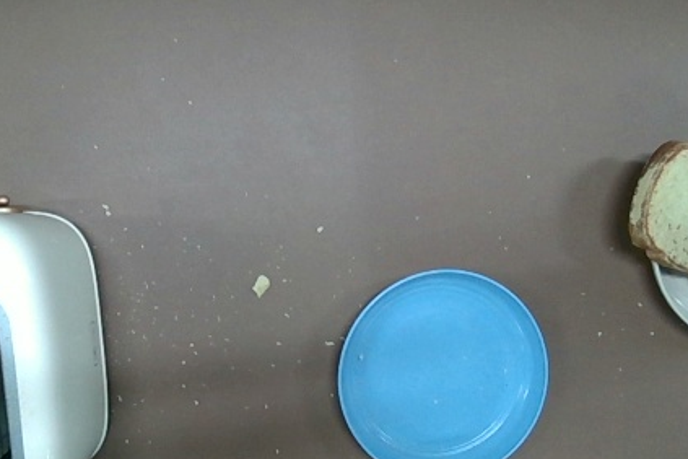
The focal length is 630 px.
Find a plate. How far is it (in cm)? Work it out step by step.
Location: (444, 355)
Endpoints: (339, 376), (547, 376)
Apparent span = 547 - 339 = 208 px
True span ≈ 19.5 cm
Depth = focal length * true span / apparent span = 630 * 19.5 / 208 = 59.1 cm
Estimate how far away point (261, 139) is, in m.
0.577
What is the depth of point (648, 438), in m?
0.617
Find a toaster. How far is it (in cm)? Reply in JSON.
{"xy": [0, 274], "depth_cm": 41.0}
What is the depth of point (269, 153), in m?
0.578
